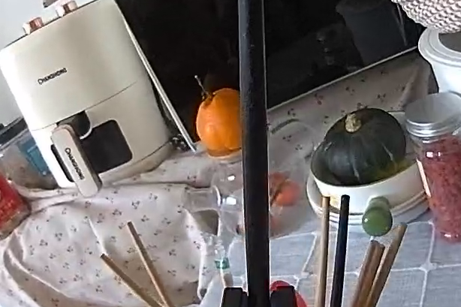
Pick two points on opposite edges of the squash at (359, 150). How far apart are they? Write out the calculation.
Real size ≈ 8.9 cm
Edges: (359, 109), (359, 185)
Apparent size = 185 − 109 = 76 px
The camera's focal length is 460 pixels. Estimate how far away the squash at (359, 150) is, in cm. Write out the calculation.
Distance from the camera = focal length × real size / apparent size = 460 × 8.9 / 76 = 53.9 cm
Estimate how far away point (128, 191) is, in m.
0.71
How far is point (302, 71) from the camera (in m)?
0.63
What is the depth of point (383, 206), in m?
0.45
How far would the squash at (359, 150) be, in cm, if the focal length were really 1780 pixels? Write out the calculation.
Distance from the camera = focal length × real size / apparent size = 1780 × 8.9 / 76 = 208.4 cm
